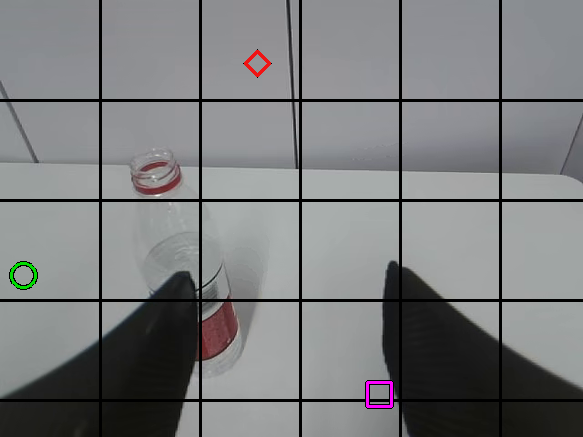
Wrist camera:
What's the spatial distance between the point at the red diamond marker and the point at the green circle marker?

It comes to 37.5 cm.

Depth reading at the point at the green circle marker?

51.7 cm, roughly.

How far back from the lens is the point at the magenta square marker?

I'd say 39.1 cm.

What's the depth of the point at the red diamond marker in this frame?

57.2 cm, roughly.

